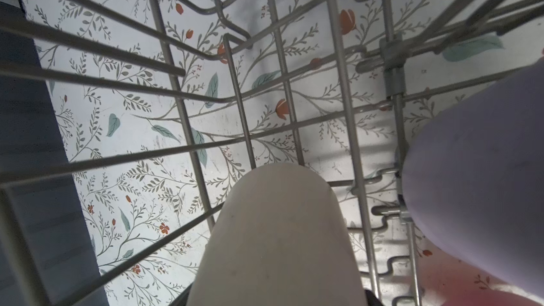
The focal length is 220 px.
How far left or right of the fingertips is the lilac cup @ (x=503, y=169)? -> right by 0.056 meters
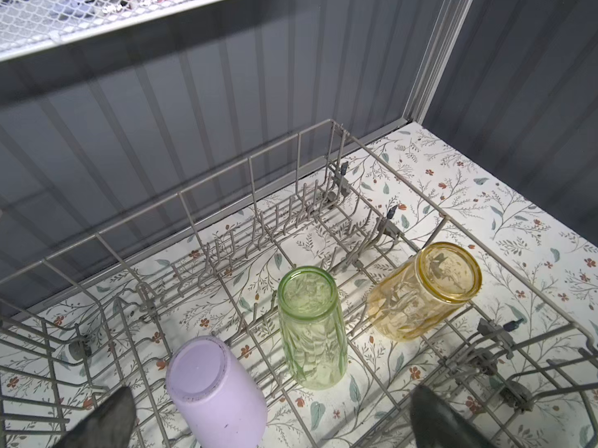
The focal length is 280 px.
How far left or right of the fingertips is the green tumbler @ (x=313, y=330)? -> right by 0.040 meters
